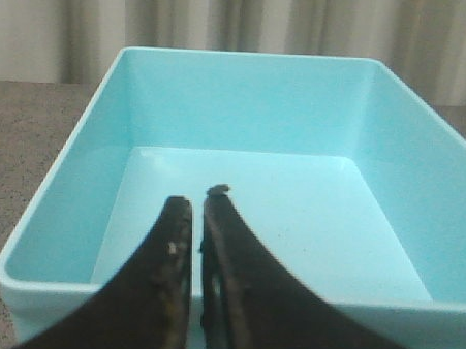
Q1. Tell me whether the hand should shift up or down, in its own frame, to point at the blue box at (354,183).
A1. down

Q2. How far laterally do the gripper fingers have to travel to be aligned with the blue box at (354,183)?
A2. right 146 millimetres

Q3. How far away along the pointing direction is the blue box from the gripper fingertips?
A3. around 304 millimetres

